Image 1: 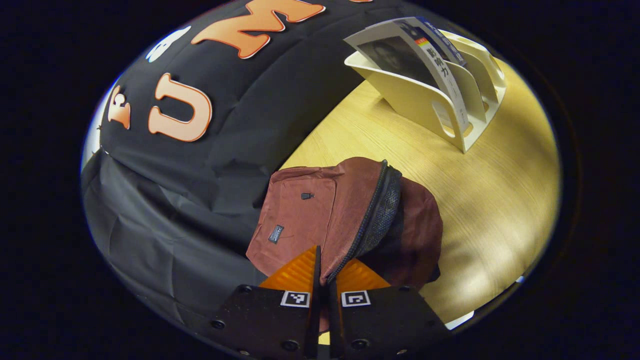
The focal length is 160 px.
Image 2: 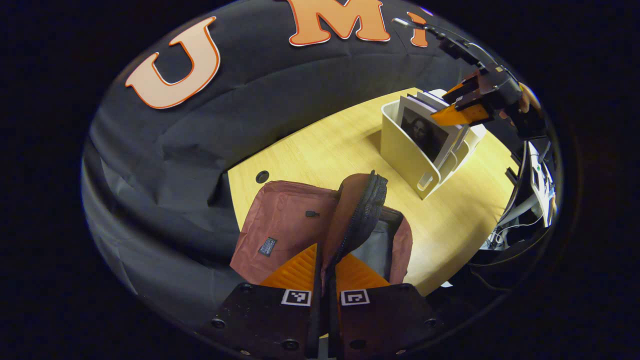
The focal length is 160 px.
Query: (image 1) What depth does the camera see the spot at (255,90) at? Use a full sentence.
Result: From the lens, the spot at (255,90) is about 42.5 centimeters away.
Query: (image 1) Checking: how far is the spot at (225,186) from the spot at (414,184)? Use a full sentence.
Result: The actual distance between the spot at (225,186) and the spot at (414,184) is close to 80.0 centimeters.
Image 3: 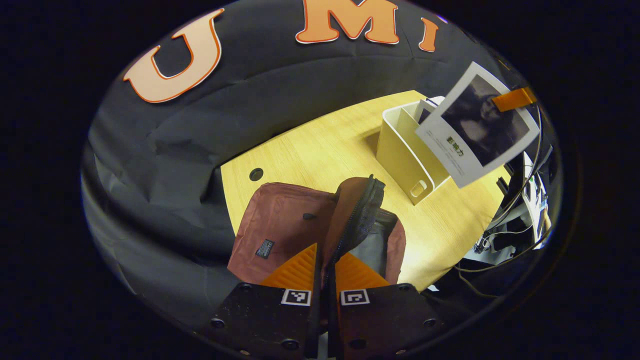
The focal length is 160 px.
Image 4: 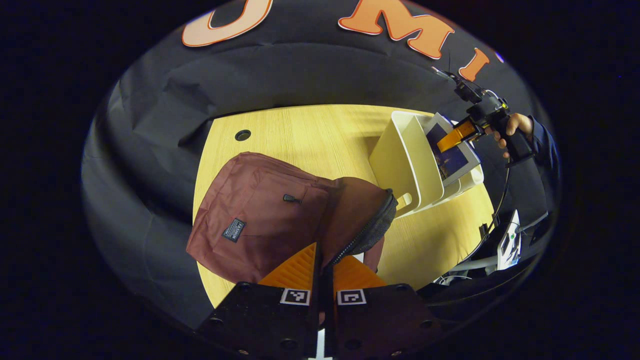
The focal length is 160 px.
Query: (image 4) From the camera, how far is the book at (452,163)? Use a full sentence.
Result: Measured from the camera, the book at (452,163) is 27.0 centimeters away.
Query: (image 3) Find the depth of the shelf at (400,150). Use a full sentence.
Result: The camera is separated from the shelf at (400,150) by 36.1 centimeters.
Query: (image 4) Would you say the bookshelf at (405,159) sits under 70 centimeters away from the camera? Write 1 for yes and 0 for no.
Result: 1
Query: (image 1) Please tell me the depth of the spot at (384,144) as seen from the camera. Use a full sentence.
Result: In camera coordinates, the spot at (384,144) has a depth of 34.3 centimeters.
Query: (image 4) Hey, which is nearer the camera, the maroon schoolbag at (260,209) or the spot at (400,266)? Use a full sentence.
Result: Looking at the maroon schoolbag at (260,209) and the spot at (400,266), the camera sits closer to the maroon schoolbag at (260,209).
